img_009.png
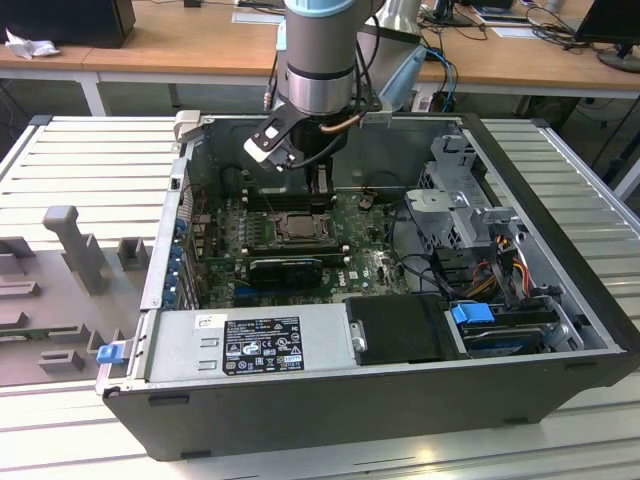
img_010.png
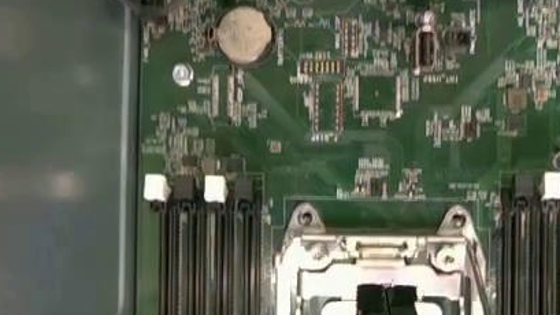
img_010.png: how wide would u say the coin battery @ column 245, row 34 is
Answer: 2.1 centimeters
